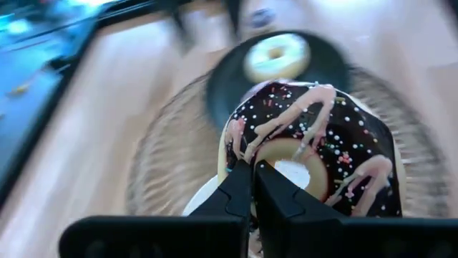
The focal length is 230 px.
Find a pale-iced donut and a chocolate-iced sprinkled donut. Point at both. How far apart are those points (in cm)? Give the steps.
Pale-iced donut: at (277, 58), depth: about 31.8 cm
Chocolate-iced sprinkled donut: at (299, 122), depth: about 11.0 cm
Difference across the image: about 10.1 cm
Depth difference = 31.8 - 11.0 = 20.8 cm
Total distance = sqrt(difference across the image^2 + depth difference^2) = sqrt(10.1^2 + 20.8^2) = 23.1 cm
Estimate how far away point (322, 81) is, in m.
0.30
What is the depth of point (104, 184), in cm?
35.8
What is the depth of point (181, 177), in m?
0.31
